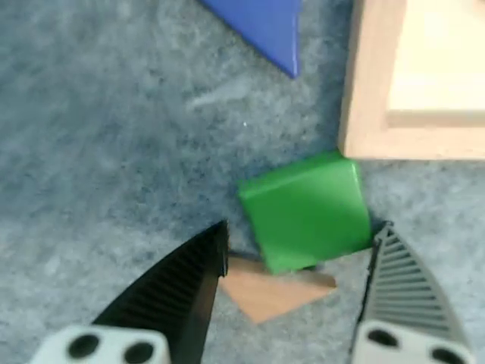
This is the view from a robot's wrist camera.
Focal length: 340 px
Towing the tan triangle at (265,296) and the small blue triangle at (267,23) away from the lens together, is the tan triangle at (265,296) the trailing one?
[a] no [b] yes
a
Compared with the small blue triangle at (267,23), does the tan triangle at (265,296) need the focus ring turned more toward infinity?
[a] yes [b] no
a
